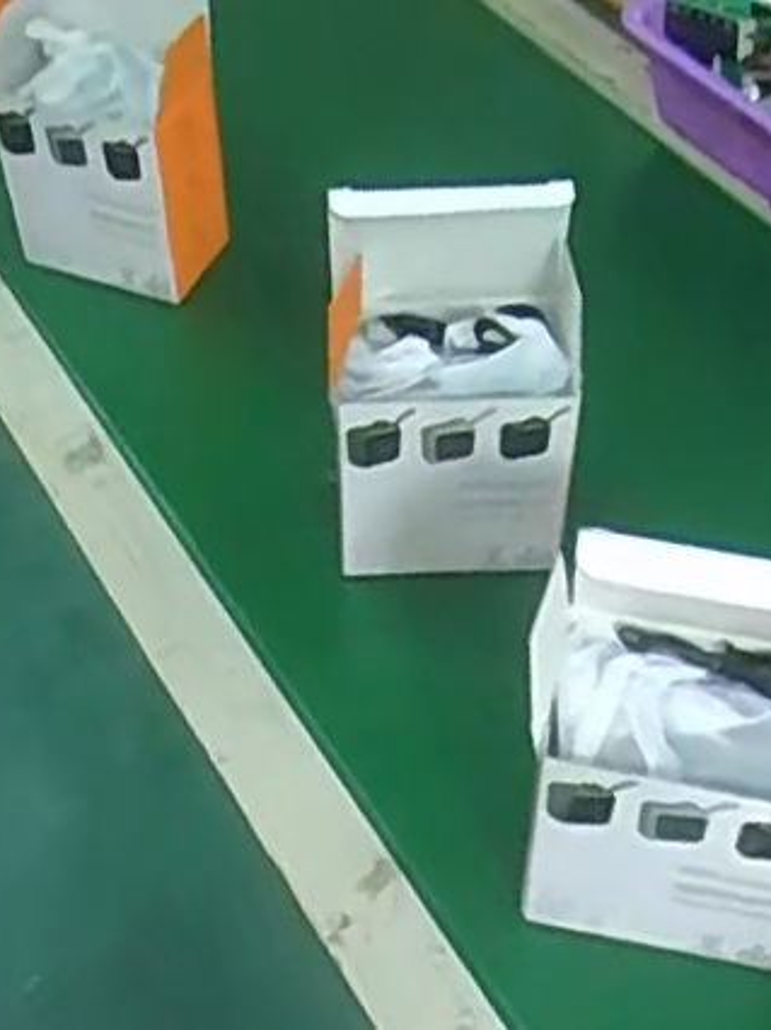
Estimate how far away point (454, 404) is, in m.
0.554
